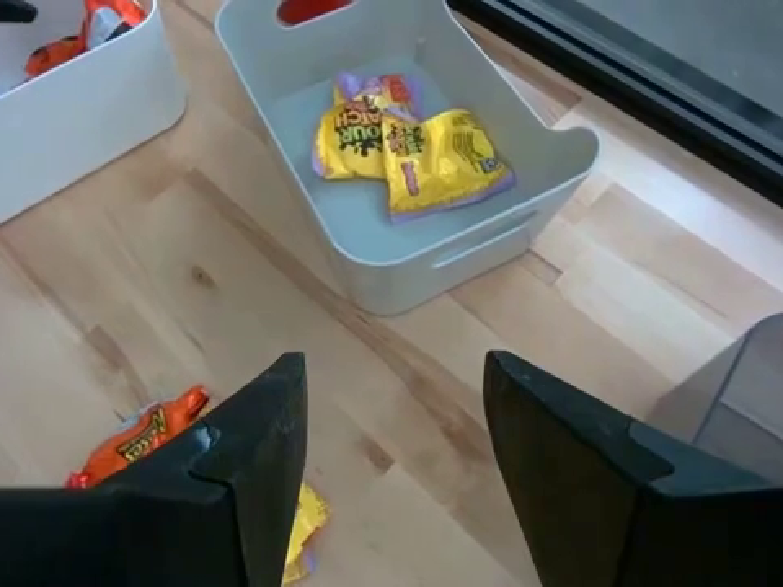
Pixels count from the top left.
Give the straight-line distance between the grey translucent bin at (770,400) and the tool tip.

24.3 centimetres

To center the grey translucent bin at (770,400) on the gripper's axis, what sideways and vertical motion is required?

right by 19.0 centimetres / down by 8.5 centimetres

